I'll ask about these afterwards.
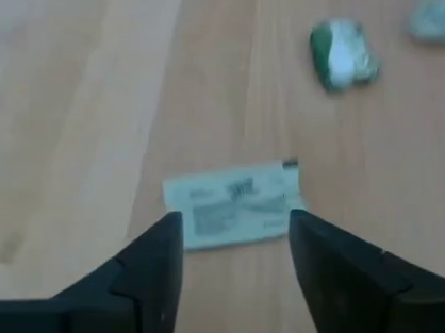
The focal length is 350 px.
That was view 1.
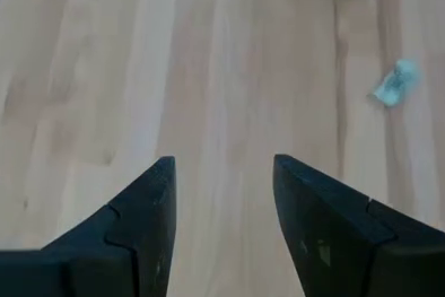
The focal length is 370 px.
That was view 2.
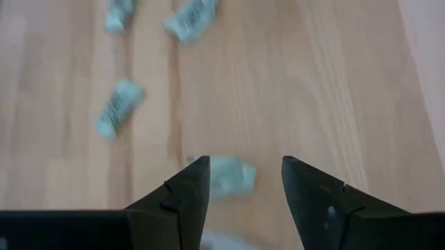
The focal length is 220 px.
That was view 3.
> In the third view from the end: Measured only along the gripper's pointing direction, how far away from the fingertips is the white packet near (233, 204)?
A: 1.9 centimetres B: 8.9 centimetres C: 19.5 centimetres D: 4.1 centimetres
D
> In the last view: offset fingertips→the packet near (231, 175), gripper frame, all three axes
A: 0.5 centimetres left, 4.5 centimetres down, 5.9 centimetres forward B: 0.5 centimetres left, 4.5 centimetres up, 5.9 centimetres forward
A
